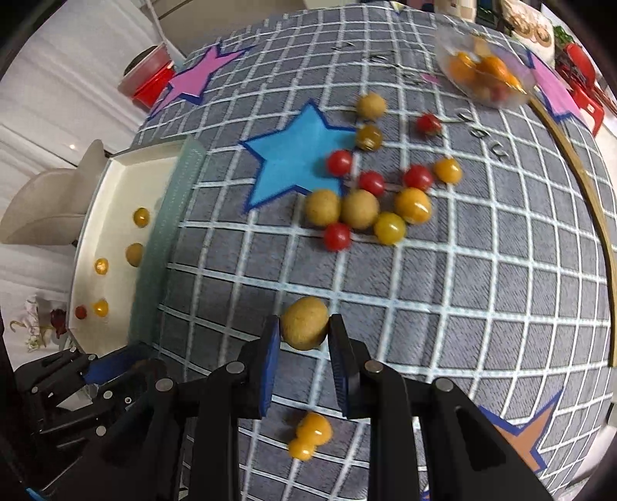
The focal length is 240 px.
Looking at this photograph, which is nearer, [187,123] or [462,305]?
[462,305]

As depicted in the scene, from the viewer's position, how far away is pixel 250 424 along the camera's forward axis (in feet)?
0.518

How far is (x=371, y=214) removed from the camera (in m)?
0.145

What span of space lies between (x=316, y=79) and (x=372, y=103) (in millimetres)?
98

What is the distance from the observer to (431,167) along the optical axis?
0.519 feet

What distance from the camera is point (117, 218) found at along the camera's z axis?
25.8 cm

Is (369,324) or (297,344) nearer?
(297,344)

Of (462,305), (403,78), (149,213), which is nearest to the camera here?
(462,305)

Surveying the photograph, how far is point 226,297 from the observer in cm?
18.4

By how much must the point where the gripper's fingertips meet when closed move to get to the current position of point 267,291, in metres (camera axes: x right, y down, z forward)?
(-0.027, -0.015, 0.046)

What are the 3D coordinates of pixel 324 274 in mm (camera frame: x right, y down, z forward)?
(15, 8, 166)

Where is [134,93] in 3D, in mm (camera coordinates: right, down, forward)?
(-1104, -1114, 949)

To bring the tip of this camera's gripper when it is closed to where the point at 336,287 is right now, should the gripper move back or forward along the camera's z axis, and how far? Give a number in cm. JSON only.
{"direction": "forward", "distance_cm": 3.3}

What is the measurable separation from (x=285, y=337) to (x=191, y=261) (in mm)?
133

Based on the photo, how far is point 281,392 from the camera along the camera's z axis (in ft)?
0.516

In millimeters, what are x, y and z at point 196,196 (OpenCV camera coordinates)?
(-108, -67, 217)

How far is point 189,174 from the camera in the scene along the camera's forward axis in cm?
21.3

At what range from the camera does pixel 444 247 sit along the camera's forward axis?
0.145 meters

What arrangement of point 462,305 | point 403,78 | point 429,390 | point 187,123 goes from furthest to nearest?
point 187,123
point 403,78
point 462,305
point 429,390

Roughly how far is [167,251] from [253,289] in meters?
0.105

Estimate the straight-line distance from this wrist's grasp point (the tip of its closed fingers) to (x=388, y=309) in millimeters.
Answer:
59

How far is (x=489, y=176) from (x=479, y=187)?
1.8cm

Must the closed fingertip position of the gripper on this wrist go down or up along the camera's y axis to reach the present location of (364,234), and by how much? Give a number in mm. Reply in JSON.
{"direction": "up", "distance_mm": 57}

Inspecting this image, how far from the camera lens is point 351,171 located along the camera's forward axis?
0.176 metres

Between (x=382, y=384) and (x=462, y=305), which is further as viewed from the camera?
(x=462, y=305)

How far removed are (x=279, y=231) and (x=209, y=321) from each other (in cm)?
9.5

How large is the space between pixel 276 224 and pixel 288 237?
1.5cm
